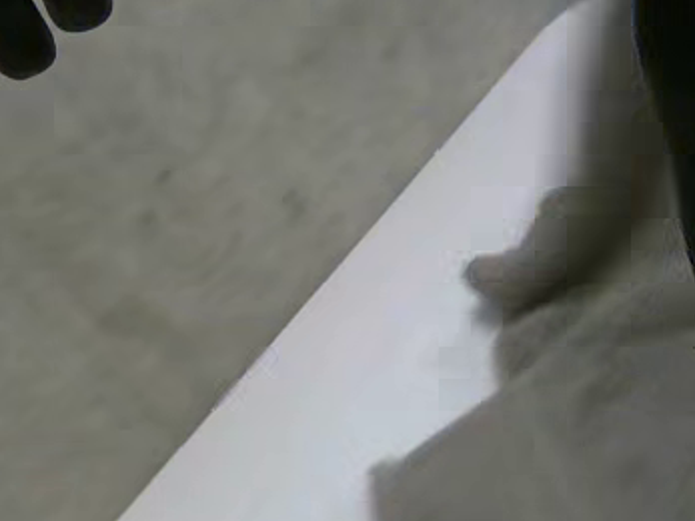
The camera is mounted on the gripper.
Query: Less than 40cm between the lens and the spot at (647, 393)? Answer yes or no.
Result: yes
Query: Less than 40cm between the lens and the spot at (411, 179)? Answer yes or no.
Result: no
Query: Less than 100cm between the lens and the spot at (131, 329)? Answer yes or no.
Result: yes
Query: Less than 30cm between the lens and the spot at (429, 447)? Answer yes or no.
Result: no
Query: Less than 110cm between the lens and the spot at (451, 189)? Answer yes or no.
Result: yes
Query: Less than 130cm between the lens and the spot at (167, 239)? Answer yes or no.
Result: yes
